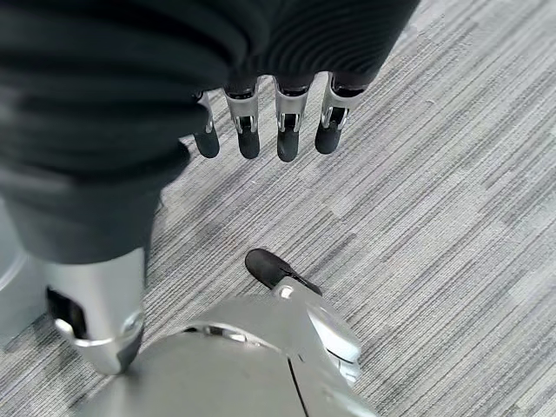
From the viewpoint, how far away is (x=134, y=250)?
7.4cm

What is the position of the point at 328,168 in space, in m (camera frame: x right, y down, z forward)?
(0.136, -0.111, 0.583)

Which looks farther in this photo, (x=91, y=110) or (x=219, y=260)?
(x=219, y=260)

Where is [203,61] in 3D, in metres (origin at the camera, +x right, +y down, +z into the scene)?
(-0.014, -0.036, 0.062)

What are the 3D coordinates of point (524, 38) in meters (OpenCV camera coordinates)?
(0.560, -0.391, 0.579)

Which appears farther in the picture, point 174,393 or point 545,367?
point 545,367

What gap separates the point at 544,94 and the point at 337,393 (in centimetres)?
77.2

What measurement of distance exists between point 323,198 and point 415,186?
0.186 meters

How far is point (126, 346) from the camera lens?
0.085m

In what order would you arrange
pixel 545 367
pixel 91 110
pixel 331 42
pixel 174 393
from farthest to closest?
pixel 545 367
pixel 174 393
pixel 331 42
pixel 91 110

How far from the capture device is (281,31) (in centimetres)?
7.1

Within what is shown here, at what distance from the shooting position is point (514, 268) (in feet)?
1.747

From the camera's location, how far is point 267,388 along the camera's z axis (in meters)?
0.121

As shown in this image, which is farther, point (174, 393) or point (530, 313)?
point (530, 313)

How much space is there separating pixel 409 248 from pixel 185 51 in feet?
1.936

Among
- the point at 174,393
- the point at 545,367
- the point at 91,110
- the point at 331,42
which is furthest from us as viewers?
the point at 545,367

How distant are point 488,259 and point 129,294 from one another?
666 millimetres

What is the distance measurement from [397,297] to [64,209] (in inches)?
23.41

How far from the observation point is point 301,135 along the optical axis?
0.600 metres

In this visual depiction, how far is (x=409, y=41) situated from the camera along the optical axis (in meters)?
0.605

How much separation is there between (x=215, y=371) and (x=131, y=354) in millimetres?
45

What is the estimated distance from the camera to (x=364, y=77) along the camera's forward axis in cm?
9.7

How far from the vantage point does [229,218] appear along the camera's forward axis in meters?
0.586
